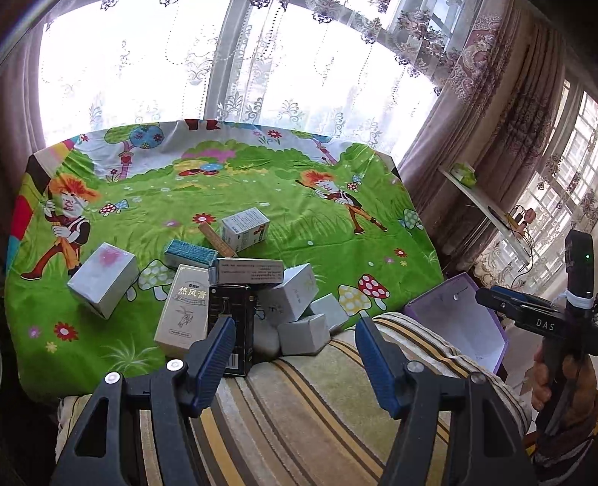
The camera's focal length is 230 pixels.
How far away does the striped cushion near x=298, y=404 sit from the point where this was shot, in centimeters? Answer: Approx. 15.3 centimeters
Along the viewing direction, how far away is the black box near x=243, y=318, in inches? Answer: Approx. 7.8 inches
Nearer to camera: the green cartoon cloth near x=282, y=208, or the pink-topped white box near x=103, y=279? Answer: The pink-topped white box
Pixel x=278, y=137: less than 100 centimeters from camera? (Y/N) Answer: Y
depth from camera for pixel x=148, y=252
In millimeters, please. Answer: Approx. 292 millimeters
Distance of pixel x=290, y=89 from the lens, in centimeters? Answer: Approx. 65.6 centimeters
